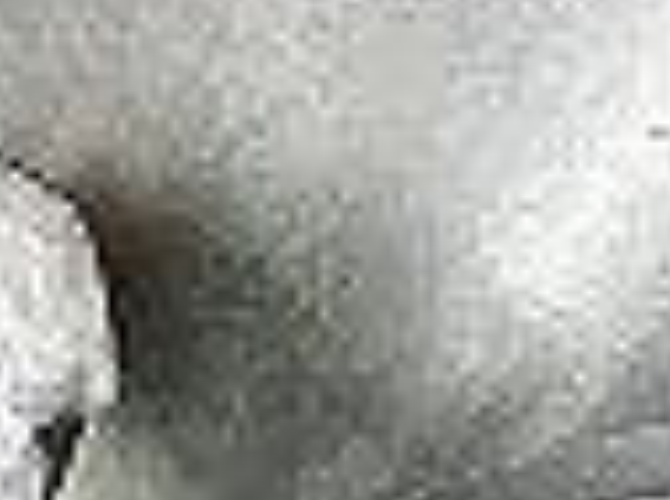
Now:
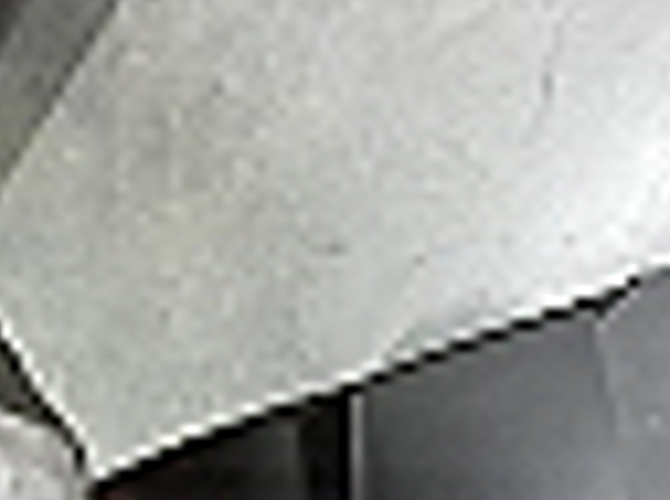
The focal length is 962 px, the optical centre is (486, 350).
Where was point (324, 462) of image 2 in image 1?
out of view
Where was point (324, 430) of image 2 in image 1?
out of view
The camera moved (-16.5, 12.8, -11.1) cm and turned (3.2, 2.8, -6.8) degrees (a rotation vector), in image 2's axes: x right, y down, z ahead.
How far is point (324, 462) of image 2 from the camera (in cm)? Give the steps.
Match in image 1: out of view, so can't triangulate
Depth by eye ≈ 54.7 cm
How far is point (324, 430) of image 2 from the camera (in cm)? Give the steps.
Match in image 1: out of view, so can't triangulate
Depth by eye ≈ 55.4 cm
